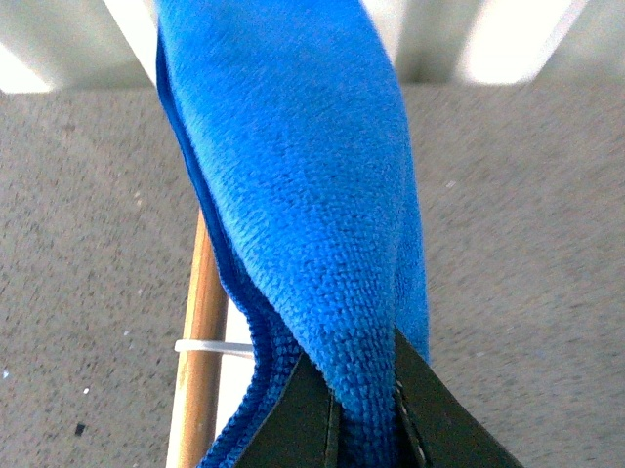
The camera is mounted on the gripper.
Give the depth of the spot at (100, 54) relative to the camera.
A: 79.6 cm
B: 38.6 cm
B
What's the z-distance of the spot at (223, 188) from the camera?
A: 10.4 cm
B: 7.1 cm
A
Along the viewing direction, how far away is the spot at (481, 30)?
A: 21.4 cm
B: 32.6 cm
B
How much distance separates the camera from the spot at (505, 242)?
A: 57.1 cm
B: 29.6 cm
C: 15.3 cm
B
Could you estimate how far the spot at (546, 322) is from the camera?
A: 88.1 cm
B: 27.1 cm
C: 48.9 cm
D: 158.9 cm
B
Range to the spot at (550, 317)?
A: 60.6 cm
B: 27.2 cm
C: 40.6 cm
D: 18.2 cm
B
Camera distance of the spot at (450, 375)?
A: 25.9 cm
B: 92.1 cm
C: 48.9 cm
A
What's the as-the-crow-flies distance from the spot at (450, 375) to the spot at (546, 322)?
A: 14.5 cm
B: 4.4 cm
C: 8.0 cm
C
